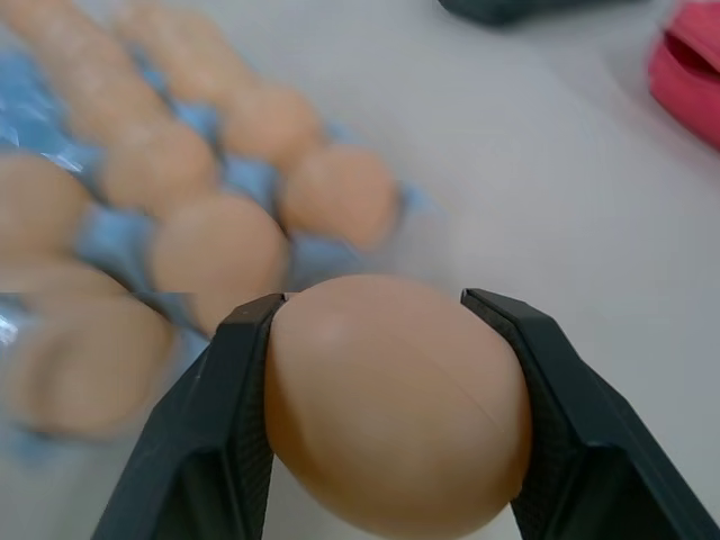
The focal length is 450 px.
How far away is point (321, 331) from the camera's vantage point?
0.239 ft

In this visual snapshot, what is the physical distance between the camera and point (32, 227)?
0.13m

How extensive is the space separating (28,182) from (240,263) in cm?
7.4

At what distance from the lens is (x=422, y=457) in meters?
0.06

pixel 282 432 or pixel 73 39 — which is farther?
pixel 73 39

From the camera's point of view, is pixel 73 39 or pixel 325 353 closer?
pixel 325 353

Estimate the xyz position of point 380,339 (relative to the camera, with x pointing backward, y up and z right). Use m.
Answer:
(-0.070, -0.011, 0.004)

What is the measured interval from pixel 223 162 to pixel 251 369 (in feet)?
0.40

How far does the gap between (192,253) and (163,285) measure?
13 mm

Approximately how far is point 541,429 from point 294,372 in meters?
0.04

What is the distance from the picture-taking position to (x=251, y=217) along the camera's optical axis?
139 millimetres

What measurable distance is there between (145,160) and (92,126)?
4.4cm

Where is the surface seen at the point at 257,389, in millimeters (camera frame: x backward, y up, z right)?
(-67, -18, -15)

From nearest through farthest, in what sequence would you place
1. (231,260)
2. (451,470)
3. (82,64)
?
(451,470) → (231,260) → (82,64)

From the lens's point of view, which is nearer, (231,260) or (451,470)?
(451,470)

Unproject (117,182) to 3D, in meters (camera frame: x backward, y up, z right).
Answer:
(-0.153, 0.030, -0.082)

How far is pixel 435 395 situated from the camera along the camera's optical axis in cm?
6.6

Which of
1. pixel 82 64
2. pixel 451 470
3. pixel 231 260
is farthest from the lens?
pixel 82 64

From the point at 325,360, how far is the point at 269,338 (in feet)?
0.04

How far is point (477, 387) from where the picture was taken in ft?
0.21

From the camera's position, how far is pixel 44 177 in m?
0.14

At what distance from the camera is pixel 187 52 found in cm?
20.7

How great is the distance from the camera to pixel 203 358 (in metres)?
0.07
